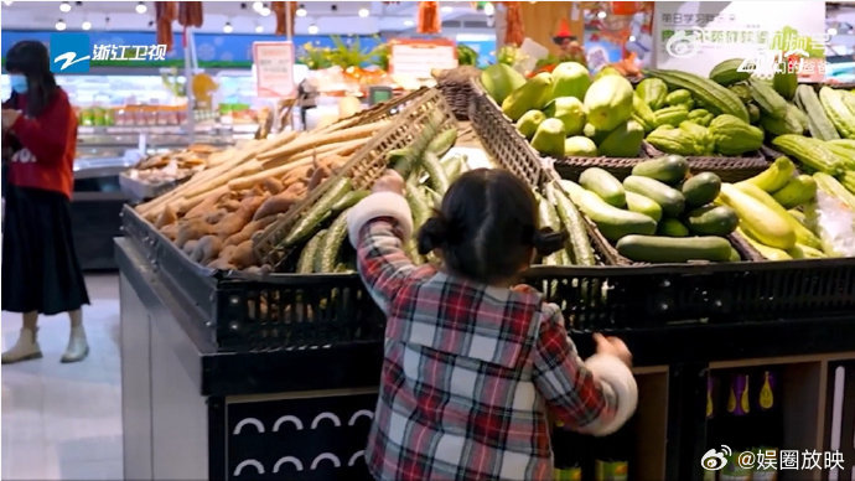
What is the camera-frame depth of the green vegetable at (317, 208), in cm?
206.6
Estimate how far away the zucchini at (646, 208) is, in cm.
219.2
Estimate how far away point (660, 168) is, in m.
2.30
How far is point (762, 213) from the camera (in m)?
2.31
